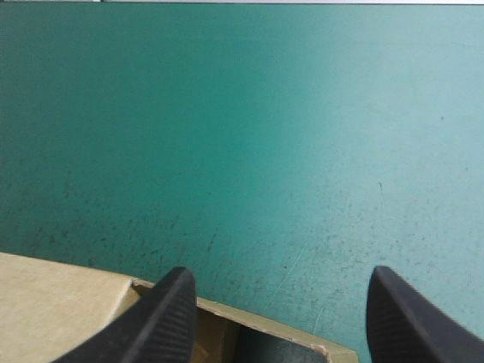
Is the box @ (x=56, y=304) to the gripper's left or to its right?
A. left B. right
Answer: A
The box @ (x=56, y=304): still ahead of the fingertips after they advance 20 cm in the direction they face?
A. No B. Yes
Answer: A
